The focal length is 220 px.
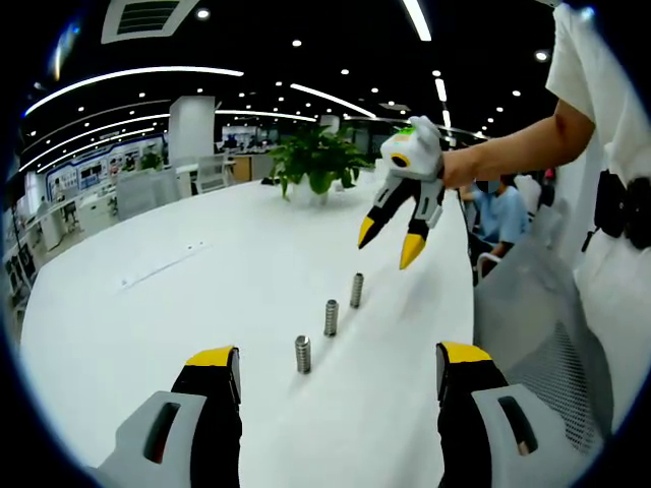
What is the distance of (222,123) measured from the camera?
4.934 metres

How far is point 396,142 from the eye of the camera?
0.248 m

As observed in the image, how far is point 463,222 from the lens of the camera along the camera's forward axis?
0.778 metres

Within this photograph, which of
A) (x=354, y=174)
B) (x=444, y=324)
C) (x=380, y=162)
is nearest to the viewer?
(x=444, y=324)

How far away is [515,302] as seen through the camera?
249 millimetres

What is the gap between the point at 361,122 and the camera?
5173mm

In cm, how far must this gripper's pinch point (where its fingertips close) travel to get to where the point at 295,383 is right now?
13.6

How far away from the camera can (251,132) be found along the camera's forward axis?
17.782 ft

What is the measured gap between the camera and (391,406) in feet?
0.591

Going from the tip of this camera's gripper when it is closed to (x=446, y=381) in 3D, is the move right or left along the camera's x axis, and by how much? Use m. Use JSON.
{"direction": "right", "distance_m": 0.044}

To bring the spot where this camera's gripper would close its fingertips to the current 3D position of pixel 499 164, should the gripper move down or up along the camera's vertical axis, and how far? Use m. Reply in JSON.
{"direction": "up", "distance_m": 0.191}

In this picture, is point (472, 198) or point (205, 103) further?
point (205, 103)

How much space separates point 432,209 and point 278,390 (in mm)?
293

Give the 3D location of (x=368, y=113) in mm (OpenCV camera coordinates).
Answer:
(1005, -3839, 5227)

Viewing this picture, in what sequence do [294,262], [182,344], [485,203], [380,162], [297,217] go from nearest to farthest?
[182,344], [294,262], [297,217], [485,203], [380,162]

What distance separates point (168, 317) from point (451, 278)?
0.538 m

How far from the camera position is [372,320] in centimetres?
30.2

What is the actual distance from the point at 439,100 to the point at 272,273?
5.819m

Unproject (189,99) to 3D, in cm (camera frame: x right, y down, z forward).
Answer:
(-365.8, -378.8, 355.3)

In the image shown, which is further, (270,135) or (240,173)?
(270,135)

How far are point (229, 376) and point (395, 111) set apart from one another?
6666 millimetres

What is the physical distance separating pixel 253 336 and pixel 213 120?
6.213 meters

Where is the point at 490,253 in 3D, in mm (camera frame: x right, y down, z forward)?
(867, 32, 957)

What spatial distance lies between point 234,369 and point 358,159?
2.395ft

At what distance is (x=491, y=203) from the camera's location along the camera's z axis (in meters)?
1.000

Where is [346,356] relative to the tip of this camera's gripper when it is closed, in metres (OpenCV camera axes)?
(0.012, 0.076, 0.128)

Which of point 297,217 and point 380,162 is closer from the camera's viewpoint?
point 297,217
